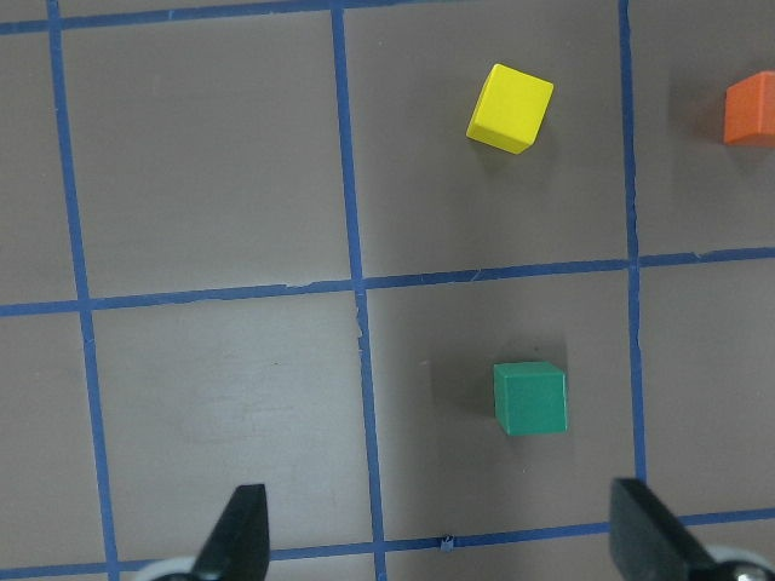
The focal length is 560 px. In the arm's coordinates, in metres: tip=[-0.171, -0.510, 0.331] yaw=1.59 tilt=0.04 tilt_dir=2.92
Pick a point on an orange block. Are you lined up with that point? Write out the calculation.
Orange block: at (753, 109)
Going straight down, the gripper lands at: (401, 333)
Error right in the image ~ 0.281 m
Error up in the image ~ 0.184 m
Image right, in the arm's axes = (cos(yaw), sin(yaw)) = (cos(1.59), sin(1.59)) = (-0.019, 1.000)
Image up, in the arm's axes = (-sin(yaw), cos(yaw)) = (-1.000, -0.019)
Move = error right * image right + error up * image up = 0.281 * (-0.019, 1.000) + 0.184 * (-1.000, -0.019) = (-0.189, 0.278) m
Goal = tip + move = (-0.171, -0.510) + (-0.189, 0.278) = (-0.360, -0.232) m
Length of the move = sqrt((-0.189)**2 + 0.278**2) = 0.336 m
Lined up (within 0.02 m)? 0.336 >= 0.02, so no
